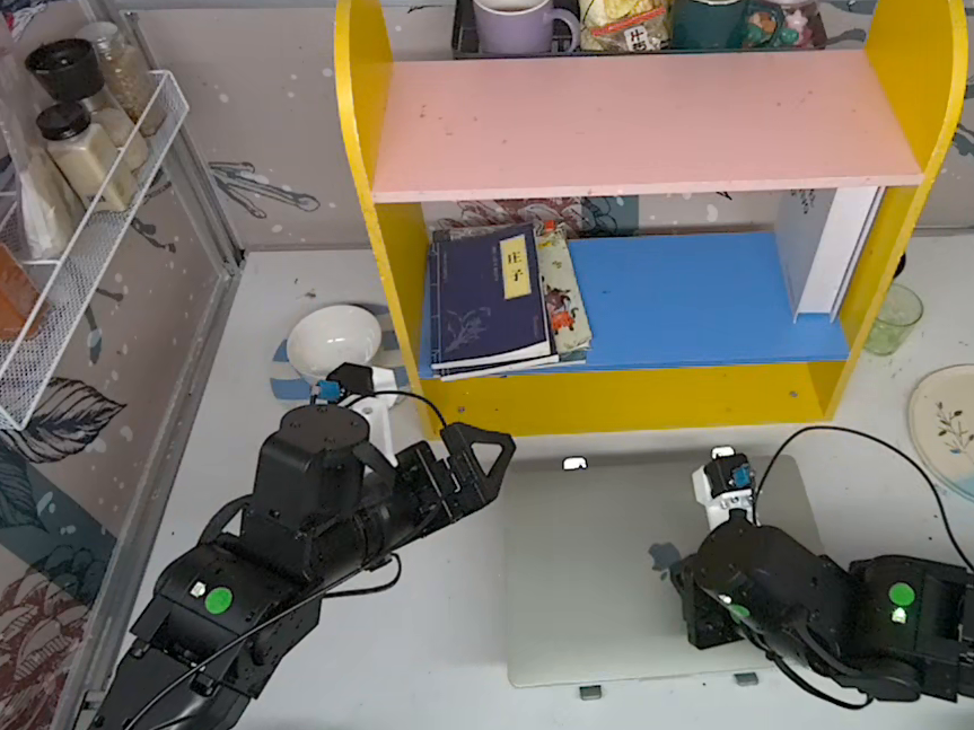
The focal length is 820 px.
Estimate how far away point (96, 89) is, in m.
0.811
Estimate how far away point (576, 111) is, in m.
0.792
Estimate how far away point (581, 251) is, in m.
1.016
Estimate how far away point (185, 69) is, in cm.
105.3
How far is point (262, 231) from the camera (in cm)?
125.3
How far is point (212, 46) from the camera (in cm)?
101.8
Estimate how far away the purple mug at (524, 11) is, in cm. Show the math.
Edge pixels: (474, 11), (575, 11)
Real span ≈ 10.1 cm
Span in the image = 575 - 474 = 101 px
Distance from the camera = focal length * real span / span in the image = 820 * 10.1 / 101 = 82.0 cm
